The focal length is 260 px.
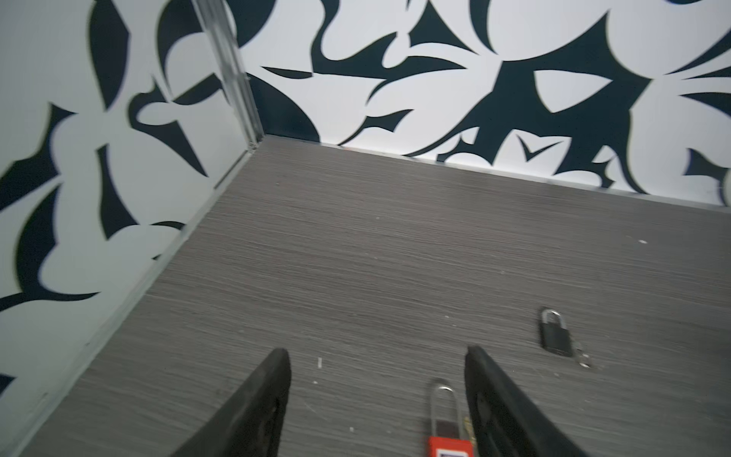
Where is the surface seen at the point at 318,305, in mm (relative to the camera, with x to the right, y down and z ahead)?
(-73, 106, 331)

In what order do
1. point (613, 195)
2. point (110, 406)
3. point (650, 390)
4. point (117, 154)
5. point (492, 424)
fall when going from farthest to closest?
point (613, 195), point (117, 154), point (650, 390), point (110, 406), point (492, 424)

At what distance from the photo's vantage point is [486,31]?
402 millimetres

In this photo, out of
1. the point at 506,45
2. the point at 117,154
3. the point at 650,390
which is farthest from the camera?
the point at 506,45

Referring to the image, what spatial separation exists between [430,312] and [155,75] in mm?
503

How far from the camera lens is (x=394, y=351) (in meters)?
0.30

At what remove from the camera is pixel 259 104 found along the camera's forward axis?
1.821 feet

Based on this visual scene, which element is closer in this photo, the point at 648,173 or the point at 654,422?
the point at 654,422

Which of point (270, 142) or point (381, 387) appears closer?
point (381, 387)

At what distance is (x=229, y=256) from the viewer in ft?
1.21

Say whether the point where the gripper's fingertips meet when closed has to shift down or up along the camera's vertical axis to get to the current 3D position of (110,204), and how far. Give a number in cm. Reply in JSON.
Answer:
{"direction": "up", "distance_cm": 6.8}

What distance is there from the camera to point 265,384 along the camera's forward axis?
76 mm

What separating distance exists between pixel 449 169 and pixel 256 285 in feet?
1.30

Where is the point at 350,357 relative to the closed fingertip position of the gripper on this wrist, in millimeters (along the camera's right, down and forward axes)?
(-28, 99, 201)

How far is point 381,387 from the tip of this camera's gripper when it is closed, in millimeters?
220

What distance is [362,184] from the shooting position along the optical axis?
47.9cm

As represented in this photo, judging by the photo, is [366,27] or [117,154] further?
[366,27]

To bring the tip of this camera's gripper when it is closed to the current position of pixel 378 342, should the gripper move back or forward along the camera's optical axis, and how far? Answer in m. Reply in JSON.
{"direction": "forward", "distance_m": 0.212}

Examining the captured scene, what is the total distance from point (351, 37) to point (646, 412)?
0.61 metres

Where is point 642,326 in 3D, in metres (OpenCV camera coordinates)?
(0.349, 0.133, 0.334)

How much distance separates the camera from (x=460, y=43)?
0.42m

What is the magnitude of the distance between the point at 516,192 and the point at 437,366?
0.34 meters

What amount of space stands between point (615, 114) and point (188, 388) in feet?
2.38

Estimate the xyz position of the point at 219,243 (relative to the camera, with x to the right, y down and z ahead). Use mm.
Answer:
(-234, 35, 382)

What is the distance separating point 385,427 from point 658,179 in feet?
2.19

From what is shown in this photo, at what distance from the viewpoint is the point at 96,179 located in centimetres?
32.1

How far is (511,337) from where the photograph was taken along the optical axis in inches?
12.50
